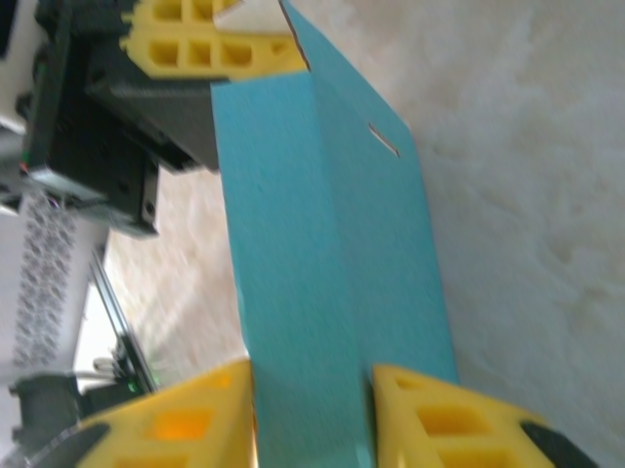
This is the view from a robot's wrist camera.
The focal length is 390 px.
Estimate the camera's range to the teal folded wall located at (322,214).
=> ~0.089 m
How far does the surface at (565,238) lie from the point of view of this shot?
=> ~0.163 m
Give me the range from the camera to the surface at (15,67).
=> ~0.133 m
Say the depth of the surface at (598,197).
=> ~0.155 m
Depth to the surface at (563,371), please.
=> ~0.163 m
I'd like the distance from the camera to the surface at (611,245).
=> ~0.151 m
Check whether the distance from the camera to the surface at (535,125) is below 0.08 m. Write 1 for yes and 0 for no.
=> 0
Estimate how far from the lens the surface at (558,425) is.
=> ~0.164 m
